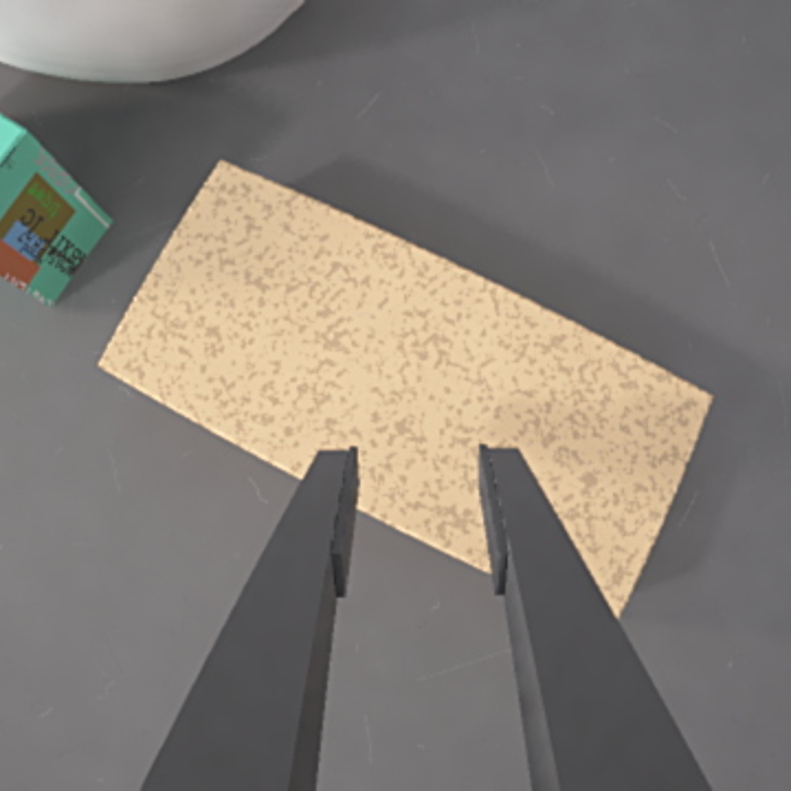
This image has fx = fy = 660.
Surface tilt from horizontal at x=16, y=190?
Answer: roughly 90 degrees
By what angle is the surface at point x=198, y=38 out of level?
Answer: roughly 66 degrees
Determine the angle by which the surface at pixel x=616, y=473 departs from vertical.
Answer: roughly 90 degrees
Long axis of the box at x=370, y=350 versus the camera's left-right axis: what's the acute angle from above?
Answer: roughly 27 degrees
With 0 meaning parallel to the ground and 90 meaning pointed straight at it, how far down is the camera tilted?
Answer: roughly 80 degrees
